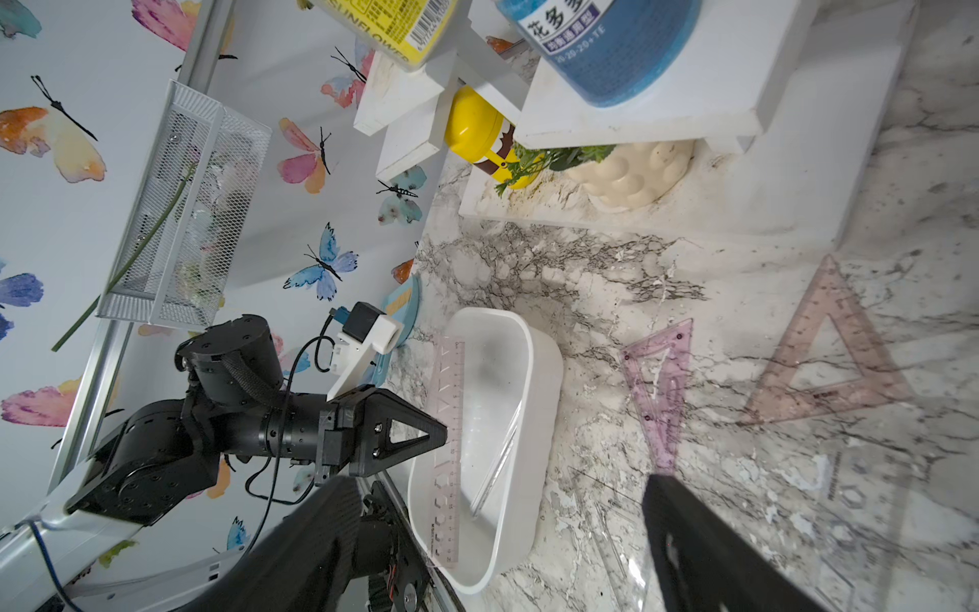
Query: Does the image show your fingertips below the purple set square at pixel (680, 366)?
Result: Yes.
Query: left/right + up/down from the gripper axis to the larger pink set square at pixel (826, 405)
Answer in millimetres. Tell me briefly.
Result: Move 202 millimetres right and 56 millimetres down.
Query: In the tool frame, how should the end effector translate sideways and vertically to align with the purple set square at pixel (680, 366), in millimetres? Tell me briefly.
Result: Move the gripper 149 millimetres right and 76 millimetres down.
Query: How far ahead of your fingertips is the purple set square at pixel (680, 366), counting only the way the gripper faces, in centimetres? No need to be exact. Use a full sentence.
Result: Counting only the direction the gripper points, the purple set square at pixel (680, 366) is ahead of the jaw tips by 16 centimetres.
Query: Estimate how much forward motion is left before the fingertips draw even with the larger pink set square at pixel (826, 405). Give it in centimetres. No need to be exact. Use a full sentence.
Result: The axial distance from the jaws to the larger pink set square at pixel (826, 405) is 10 centimetres.
